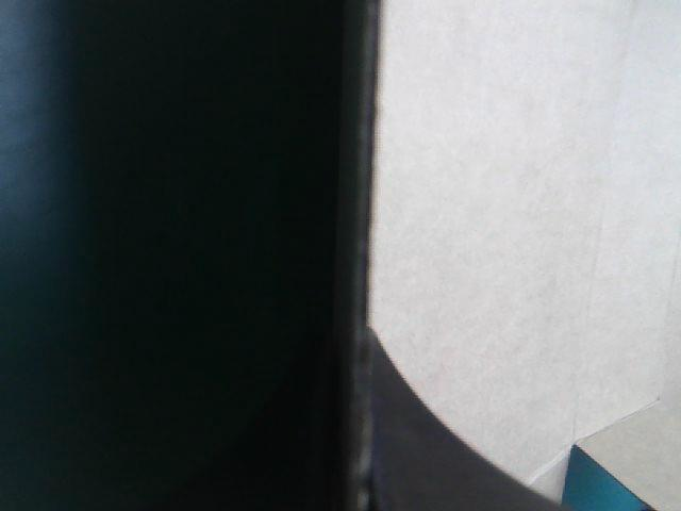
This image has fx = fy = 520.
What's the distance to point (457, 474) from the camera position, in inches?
Roughly 2.6 inches.

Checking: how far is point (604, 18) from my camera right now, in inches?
About 9.9 inches from the camera.

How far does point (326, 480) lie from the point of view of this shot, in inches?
About 2.6 inches.

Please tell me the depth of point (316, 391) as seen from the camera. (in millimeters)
It's roughly 88 millimeters from the lens.

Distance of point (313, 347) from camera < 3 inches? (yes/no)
No

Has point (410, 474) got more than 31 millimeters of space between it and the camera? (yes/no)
Yes

